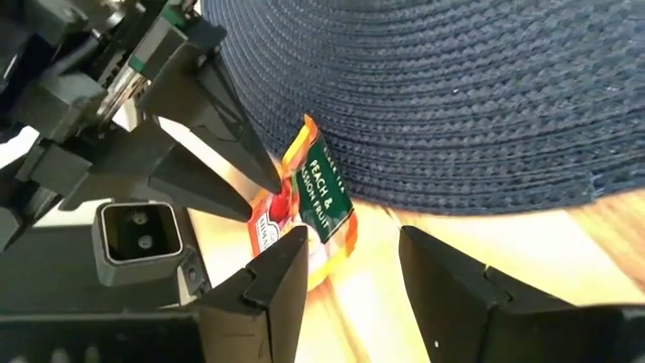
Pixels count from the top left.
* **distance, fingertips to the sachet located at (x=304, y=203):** 44 mm
